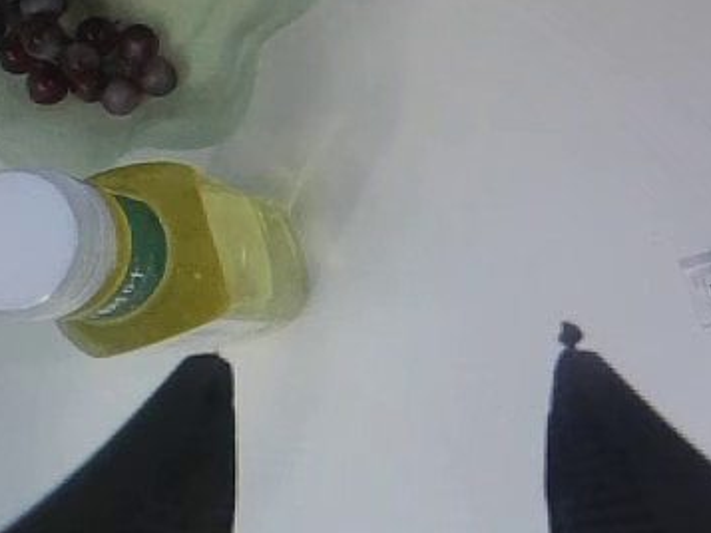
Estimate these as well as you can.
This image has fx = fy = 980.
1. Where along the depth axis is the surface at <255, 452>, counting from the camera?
455 millimeters
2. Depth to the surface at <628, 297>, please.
429 millimeters
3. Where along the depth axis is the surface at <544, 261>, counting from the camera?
437 millimeters
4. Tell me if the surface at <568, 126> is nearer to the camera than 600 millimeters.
Yes
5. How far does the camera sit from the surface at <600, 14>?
438 millimeters
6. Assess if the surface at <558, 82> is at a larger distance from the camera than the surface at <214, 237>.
Yes
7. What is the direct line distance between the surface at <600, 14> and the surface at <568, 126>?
54 millimeters
